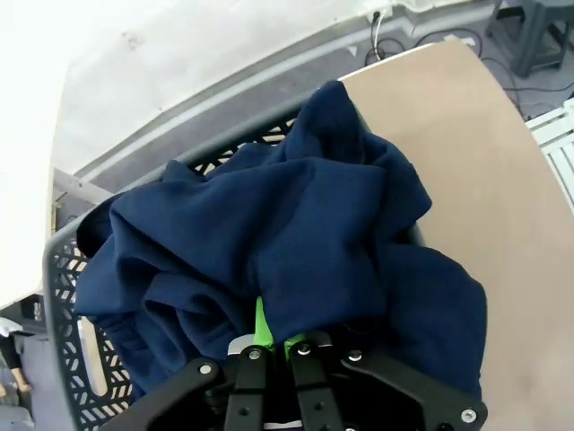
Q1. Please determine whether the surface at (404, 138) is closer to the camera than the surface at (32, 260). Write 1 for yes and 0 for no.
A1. 1

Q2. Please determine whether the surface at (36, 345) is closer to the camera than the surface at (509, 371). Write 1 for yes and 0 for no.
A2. 0

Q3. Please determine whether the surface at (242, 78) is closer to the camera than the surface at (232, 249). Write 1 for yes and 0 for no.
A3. 0

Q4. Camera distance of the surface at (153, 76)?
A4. Approx. 134 centimeters

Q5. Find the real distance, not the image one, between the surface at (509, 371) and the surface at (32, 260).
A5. Approx. 72 centimeters

